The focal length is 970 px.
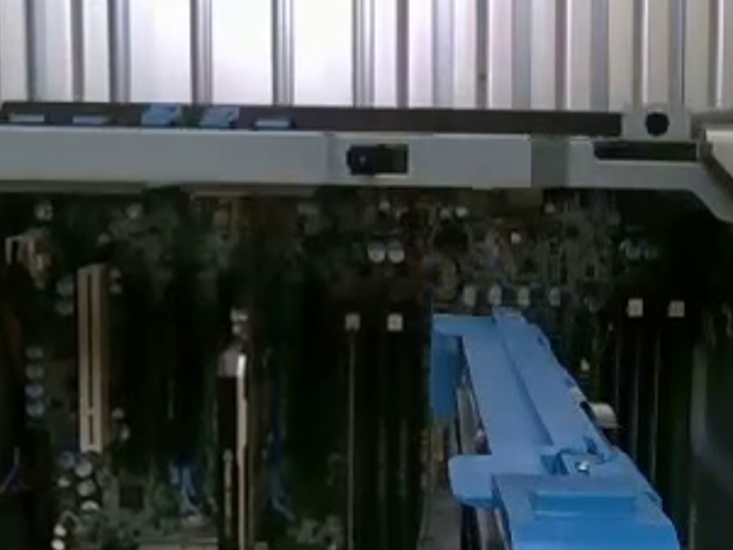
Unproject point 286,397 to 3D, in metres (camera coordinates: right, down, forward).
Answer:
(-0.038, 0.059, 0.474)

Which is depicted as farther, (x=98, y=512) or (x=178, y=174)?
(x=98, y=512)

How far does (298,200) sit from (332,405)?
10.0cm

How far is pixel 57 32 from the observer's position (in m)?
0.47

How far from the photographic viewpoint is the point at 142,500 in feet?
1.58

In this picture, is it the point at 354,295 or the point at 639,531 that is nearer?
the point at 639,531

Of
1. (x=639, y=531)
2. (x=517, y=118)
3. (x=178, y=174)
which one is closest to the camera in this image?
(x=639, y=531)

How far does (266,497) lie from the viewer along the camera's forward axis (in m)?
0.48

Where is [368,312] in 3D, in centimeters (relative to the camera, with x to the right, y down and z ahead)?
(0.2, 1.8, 46.8)

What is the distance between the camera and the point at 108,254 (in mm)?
466

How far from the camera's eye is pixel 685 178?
0.33 metres

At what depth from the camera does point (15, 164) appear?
1.016 ft

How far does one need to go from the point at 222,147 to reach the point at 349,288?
0.17 meters

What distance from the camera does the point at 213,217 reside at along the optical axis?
46.6 centimetres

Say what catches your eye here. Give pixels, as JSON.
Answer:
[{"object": "disk", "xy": [551, 466]}]

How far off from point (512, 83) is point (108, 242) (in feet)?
0.69

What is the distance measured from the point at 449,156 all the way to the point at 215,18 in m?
0.21

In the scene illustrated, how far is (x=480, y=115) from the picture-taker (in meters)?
0.46
